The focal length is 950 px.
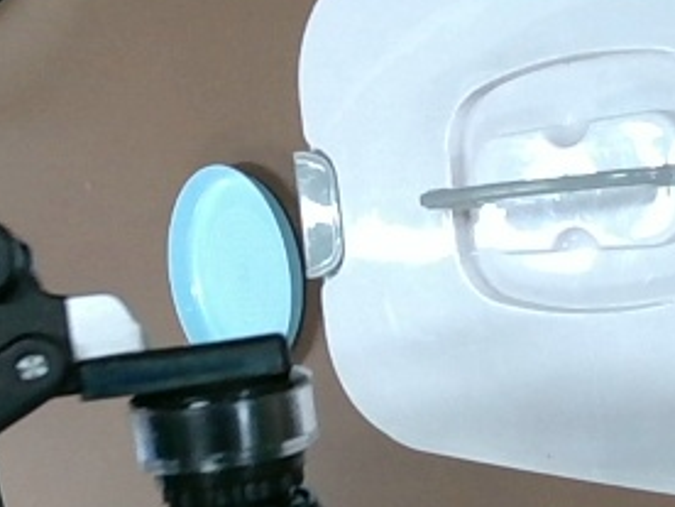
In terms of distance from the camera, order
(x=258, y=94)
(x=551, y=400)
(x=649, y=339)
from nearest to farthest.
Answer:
(x=649, y=339), (x=551, y=400), (x=258, y=94)

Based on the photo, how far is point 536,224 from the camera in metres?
0.382

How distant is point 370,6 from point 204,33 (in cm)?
39.7

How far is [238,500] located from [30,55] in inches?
38.33

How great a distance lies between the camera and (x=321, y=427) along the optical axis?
74.9 cm

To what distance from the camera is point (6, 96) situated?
1133 mm

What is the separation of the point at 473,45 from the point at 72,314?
242mm

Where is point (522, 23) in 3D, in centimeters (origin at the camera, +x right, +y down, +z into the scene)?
(7.3, -9.0, 37.5)

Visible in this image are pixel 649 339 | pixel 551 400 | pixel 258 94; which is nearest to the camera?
pixel 649 339

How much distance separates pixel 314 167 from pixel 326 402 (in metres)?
0.306

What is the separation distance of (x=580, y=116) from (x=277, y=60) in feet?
1.349

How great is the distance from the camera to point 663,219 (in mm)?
337

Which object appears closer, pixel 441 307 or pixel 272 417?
pixel 272 417

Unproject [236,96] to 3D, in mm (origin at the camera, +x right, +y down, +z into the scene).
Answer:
(-81, -126, 785)

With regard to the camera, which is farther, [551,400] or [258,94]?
[258,94]

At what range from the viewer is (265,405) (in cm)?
19.1

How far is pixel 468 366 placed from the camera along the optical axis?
0.417 meters

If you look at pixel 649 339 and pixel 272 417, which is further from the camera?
pixel 649 339

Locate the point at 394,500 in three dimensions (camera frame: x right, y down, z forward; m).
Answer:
(0.043, 0.183, 0.690)

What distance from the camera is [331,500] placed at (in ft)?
2.451

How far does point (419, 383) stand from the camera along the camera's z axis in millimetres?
441

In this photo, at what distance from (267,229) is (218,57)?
0.501 ft

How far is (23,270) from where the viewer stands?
0.675 ft
